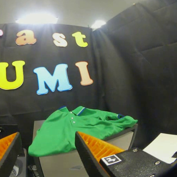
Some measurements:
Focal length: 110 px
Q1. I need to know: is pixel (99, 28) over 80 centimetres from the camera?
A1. Yes.

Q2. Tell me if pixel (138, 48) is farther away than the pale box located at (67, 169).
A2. Yes.

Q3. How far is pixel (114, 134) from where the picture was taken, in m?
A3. ~0.349 metres.

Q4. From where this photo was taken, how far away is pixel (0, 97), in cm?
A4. ~79.6 centimetres.

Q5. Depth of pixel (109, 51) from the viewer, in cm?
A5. ~128.6 centimetres.

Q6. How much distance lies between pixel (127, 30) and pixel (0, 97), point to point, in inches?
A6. ~60.7 inches.

